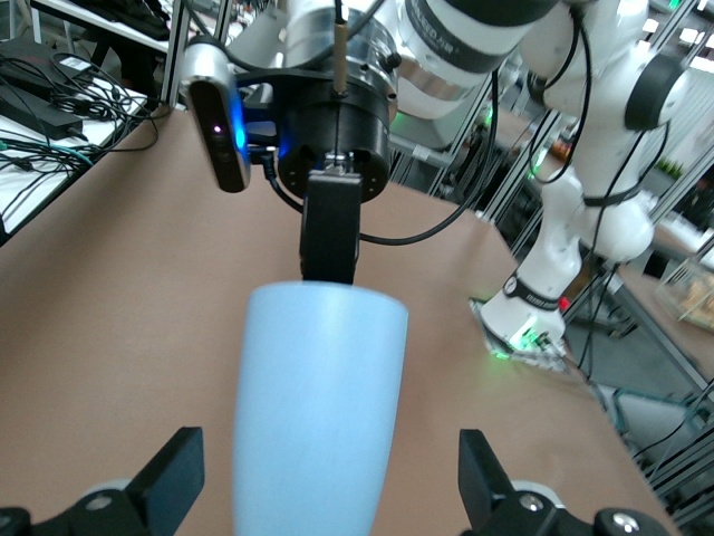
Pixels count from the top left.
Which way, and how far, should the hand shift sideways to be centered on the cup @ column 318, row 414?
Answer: left: 8 mm
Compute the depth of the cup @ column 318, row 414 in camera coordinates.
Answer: roughly 188 mm
